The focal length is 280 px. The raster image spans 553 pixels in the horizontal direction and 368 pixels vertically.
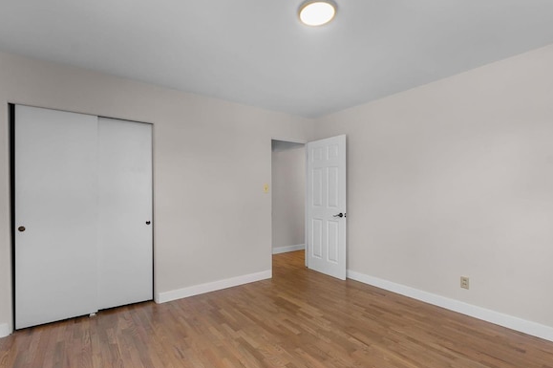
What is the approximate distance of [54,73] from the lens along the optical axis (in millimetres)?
2773

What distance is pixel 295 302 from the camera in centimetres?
319

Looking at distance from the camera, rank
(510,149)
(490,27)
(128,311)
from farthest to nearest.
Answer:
(128,311) > (510,149) > (490,27)

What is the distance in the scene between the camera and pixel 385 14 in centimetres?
194

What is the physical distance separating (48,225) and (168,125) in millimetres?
1558

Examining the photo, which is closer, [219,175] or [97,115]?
[97,115]

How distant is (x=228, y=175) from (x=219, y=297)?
1562 millimetres

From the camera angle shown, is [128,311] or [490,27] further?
[128,311]

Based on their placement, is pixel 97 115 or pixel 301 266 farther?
pixel 301 266

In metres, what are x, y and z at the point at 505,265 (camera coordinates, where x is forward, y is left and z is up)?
(2.55, -2.16, -0.77)

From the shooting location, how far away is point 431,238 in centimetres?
312

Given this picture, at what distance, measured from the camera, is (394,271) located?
137 inches

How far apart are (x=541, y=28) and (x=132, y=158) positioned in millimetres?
3919

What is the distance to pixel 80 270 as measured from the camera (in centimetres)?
288

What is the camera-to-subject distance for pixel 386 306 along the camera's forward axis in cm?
304

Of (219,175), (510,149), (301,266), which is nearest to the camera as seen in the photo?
(510,149)

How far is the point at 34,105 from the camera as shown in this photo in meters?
2.69

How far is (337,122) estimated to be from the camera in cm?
430

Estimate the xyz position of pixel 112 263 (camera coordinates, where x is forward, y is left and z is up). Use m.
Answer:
(3.07, 1.78, -0.86)

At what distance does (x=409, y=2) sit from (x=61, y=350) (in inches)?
144

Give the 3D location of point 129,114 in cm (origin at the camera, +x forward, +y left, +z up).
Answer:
(315, 163, 77)

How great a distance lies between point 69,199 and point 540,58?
15.0 feet

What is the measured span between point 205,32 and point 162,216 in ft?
6.82
